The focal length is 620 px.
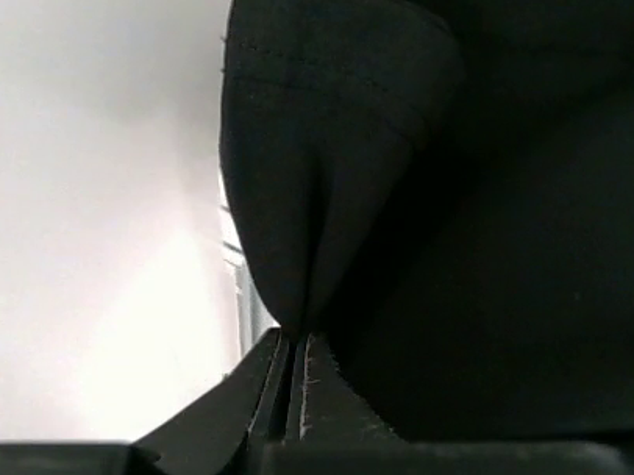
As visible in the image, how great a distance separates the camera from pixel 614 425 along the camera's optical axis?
230mm

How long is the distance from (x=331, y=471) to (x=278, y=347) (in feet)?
0.313

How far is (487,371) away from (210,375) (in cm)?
23.5

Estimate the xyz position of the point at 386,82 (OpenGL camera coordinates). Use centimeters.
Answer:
(1.8, 3.9, -15.8)

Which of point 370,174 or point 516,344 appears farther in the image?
point 516,344

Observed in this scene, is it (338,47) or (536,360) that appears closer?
(338,47)

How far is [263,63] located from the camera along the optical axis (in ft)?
0.496

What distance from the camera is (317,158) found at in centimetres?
15.3

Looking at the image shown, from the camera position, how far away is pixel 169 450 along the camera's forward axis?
7.5 centimetres

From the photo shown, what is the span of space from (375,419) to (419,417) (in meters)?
0.168

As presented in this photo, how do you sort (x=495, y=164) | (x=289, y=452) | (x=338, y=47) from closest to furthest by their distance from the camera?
1. (x=289, y=452)
2. (x=338, y=47)
3. (x=495, y=164)

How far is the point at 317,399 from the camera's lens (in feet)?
0.316

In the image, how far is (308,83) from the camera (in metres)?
0.153

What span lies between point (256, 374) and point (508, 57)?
0.487 ft

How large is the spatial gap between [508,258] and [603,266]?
3.3 centimetres

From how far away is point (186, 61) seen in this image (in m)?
0.273

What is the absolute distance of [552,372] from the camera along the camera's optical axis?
0.237 meters

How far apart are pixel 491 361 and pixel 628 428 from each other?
2.24 inches

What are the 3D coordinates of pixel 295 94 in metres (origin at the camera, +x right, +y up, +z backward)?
(-0.005, 0.035, -0.152)

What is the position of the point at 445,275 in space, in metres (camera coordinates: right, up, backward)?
(0.051, -0.015, -0.242)

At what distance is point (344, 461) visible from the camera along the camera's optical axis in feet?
0.109

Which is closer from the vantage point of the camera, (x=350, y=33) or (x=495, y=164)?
(x=350, y=33)

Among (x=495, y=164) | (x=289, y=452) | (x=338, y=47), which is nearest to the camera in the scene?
(x=289, y=452)
